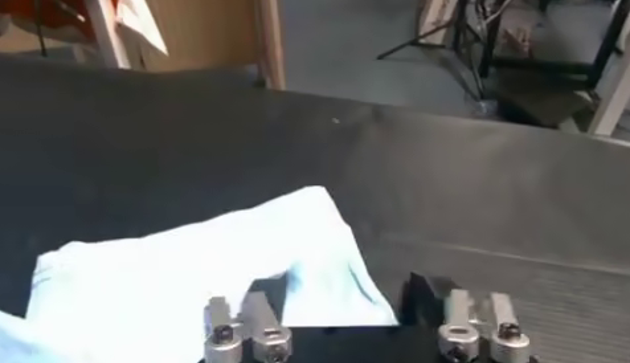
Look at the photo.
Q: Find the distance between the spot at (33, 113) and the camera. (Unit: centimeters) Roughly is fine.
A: 35 centimeters
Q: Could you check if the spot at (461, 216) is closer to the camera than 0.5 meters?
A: yes
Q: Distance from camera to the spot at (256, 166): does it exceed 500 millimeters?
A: no
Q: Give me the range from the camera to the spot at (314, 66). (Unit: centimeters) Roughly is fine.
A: 222 centimeters
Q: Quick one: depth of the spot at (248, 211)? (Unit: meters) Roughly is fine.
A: 0.25 meters
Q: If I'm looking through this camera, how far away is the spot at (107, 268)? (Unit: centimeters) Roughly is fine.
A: 25 centimeters
